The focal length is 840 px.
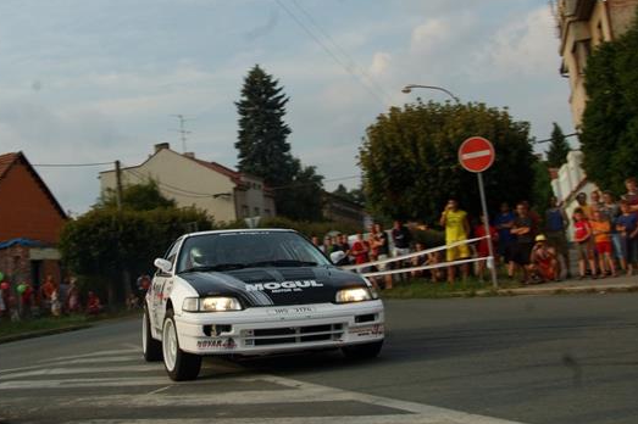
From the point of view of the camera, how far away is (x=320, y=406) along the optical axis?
6.36 meters

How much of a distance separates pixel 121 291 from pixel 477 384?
3211cm

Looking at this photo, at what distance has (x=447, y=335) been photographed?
10.2 metres

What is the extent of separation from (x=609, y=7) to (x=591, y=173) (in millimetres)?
6143

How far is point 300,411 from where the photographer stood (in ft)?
20.4

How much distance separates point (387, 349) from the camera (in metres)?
9.50

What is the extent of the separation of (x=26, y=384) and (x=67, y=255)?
94.9 ft

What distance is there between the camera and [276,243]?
30.9 feet

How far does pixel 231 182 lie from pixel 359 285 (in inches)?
2618

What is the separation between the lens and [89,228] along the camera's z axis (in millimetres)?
37564

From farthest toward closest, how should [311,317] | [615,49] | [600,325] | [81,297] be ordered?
[81,297] > [615,49] > [600,325] > [311,317]

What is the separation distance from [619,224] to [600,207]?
33.3 inches

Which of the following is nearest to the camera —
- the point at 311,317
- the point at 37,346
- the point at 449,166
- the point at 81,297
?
the point at 311,317

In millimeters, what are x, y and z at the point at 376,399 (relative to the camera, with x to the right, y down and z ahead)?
(441, 1439, 6446)

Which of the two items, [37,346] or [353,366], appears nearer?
[353,366]

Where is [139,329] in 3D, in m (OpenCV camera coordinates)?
(-3.78, 2.48, 17.70)

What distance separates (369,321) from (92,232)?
31333 millimetres

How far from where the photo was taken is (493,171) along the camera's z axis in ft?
73.9

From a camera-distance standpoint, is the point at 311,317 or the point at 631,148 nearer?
the point at 311,317

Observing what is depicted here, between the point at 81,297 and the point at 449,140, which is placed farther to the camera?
the point at 81,297

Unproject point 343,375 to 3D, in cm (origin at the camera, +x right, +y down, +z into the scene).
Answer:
(23, 151, 774)

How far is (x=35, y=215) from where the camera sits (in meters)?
43.2

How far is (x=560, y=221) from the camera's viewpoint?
17.2 metres
